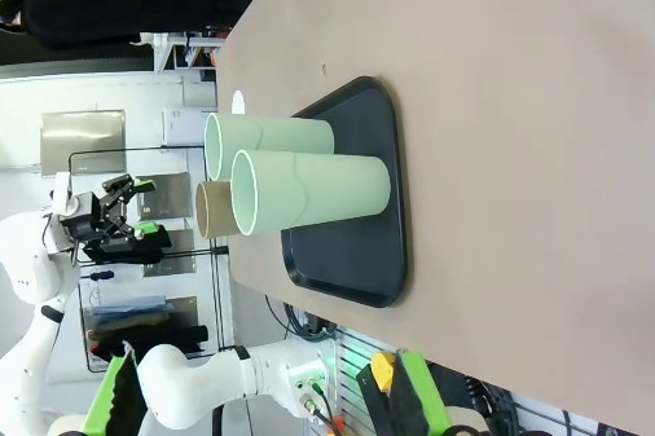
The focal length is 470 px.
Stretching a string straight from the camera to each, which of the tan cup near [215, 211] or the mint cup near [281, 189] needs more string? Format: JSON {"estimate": "the tan cup"}
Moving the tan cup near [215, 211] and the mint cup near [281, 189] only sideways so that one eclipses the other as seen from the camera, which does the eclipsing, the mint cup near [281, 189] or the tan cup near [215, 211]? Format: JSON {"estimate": "the mint cup"}
